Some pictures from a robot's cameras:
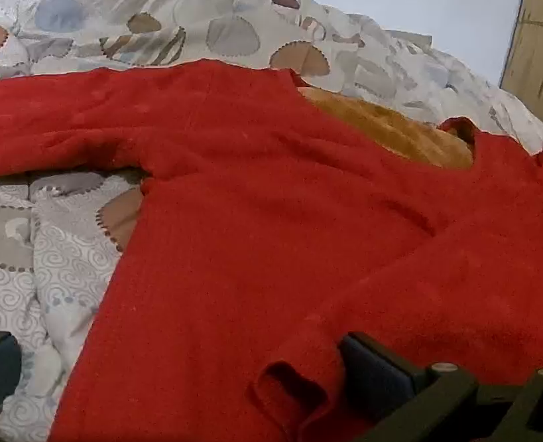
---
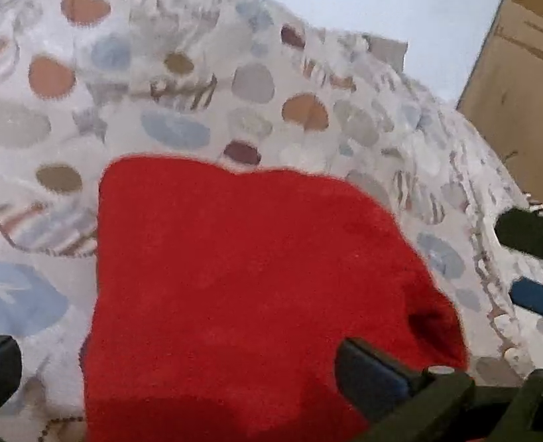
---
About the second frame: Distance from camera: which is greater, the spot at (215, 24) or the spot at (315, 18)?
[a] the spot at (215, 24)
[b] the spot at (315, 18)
[b]
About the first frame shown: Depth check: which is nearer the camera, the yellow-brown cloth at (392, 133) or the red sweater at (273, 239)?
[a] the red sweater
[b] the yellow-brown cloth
[a]
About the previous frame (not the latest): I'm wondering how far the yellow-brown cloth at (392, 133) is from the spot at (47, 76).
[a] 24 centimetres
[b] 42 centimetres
[a]
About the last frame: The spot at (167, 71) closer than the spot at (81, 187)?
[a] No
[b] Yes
[a]
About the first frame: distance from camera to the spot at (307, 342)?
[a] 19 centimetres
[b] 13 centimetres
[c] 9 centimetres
[b]
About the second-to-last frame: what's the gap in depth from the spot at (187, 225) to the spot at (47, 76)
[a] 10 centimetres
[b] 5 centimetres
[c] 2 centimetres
[a]
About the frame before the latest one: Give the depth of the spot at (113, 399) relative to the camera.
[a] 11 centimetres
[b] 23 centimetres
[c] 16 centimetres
[a]
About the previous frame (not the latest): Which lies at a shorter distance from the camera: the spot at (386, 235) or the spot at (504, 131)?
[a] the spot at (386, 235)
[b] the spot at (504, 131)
[a]
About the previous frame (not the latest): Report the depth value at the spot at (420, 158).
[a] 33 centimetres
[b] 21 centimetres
[a]
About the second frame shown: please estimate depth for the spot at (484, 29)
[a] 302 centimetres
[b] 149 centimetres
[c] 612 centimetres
[b]
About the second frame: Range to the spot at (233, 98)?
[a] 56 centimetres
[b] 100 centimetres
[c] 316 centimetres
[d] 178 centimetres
[a]
